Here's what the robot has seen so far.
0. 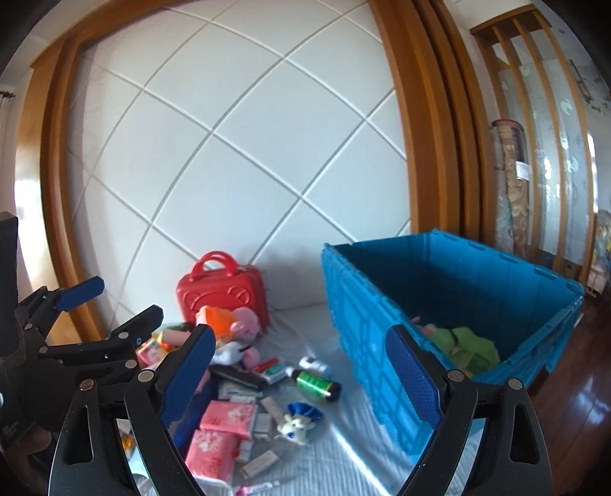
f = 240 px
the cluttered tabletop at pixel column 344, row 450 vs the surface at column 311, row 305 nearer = The cluttered tabletop at pixel column 344, row 450
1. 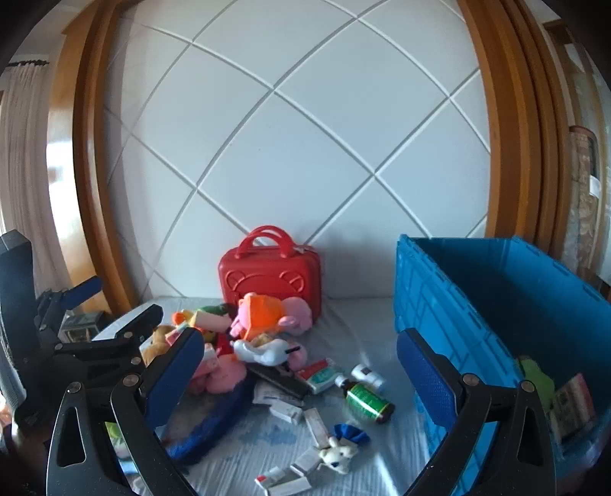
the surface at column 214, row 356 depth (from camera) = 44.5 cm
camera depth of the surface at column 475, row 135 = 57.6 cm
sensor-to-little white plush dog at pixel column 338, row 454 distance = 30.0 cm
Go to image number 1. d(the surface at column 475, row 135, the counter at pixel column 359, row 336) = 81.2 cm
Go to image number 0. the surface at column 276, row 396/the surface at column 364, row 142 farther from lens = The surface at column 364, row 142
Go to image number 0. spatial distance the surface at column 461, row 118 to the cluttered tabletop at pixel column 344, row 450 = 118.7 cm
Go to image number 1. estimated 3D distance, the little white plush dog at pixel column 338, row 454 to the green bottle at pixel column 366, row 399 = 13.5 cm
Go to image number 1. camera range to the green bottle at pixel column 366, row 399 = 40.4 cm
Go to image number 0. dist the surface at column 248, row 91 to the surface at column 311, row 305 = 89.9 cm
